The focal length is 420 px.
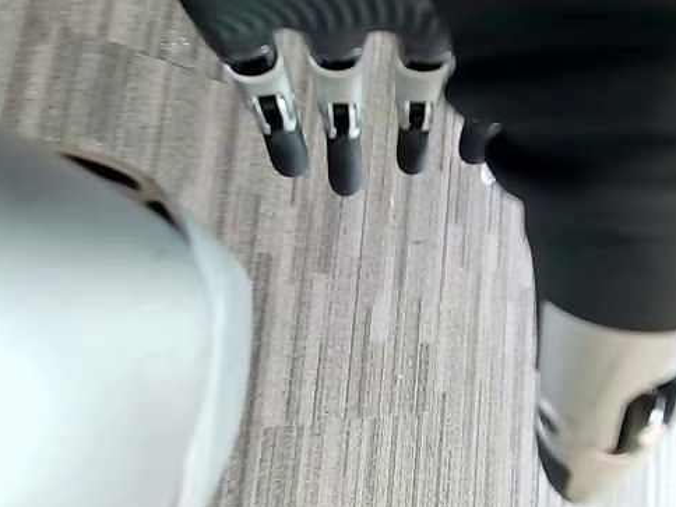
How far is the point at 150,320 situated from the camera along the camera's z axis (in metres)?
0.084

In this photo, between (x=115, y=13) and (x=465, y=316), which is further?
(x=465, y=316)

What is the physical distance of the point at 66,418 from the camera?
0.070 metres

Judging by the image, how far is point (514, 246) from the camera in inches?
36.15

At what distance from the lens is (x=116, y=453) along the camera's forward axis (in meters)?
0.078

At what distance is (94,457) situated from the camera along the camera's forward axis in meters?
0.074

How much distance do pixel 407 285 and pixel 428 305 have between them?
0.208 feet

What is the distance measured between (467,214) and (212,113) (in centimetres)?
51.7

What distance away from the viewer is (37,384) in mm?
68

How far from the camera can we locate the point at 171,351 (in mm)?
88

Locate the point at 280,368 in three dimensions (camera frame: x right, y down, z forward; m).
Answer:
(-0.084, 0.170, 0.637)

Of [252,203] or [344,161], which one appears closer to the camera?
[344,161]

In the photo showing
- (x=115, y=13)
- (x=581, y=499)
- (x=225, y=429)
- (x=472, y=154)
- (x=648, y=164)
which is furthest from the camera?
(x=115, y=13)

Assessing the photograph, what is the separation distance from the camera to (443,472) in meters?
0.787

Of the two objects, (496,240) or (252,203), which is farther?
(496,240)

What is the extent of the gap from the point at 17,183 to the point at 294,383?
612 millimetres

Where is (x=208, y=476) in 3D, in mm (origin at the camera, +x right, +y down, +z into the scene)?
(-31, 54, 106)

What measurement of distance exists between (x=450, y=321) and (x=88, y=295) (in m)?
0.797

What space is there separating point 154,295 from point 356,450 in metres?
0.696

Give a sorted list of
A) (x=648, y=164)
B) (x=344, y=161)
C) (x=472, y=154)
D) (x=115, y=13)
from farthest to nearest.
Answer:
(x=115, y=13) > (x=344, y=161) > (x=472, y=154) > (x=648, y=164)

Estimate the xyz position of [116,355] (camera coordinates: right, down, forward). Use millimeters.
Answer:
(-38, 18, 78)

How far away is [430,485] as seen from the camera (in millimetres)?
770

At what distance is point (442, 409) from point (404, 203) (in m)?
0.403
